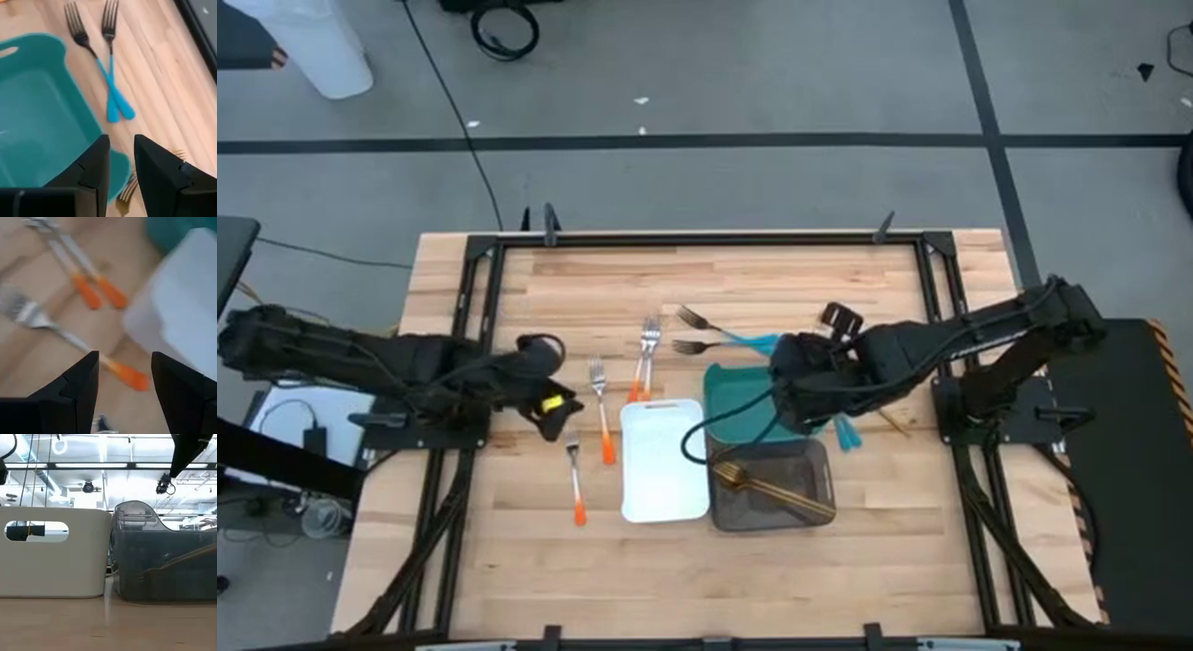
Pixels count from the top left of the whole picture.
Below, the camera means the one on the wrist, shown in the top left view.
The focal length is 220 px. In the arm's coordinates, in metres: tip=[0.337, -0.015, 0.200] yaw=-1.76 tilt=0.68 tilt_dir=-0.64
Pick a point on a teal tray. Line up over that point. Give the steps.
Teal tray: pixel (5, 117)
Spot straight below the gripper: (63, 152)
Offset right in the picture ≈ -0.078 m
Offset up in the picture ≈ 0.044 m
Picture right, in the arm's axes = (cos(yaw), sin(yaw)) = (cos(-1.76), sin(-1.76)) = (-0.188, -0.982)
Picture up, in the arm's axes = (-sin(yaw), cos(yaw)) = (0.982, -0.188)
Move = offset right × picture right + offset up × picture up = -0.078 × (-0.188, -0.982) + 0.044 × (0.982, -0.188) = (0.058, 0.068) m
New position = tip + move = (0.337, -0.015) + (0.058, 0.068) = (0.395, 0.053) m
Distance to move = √(0.058² + 0.068²) = 0.089 m
Lined up before moving (within 0.02 m)? 0.089 ≥ 0.02, so no
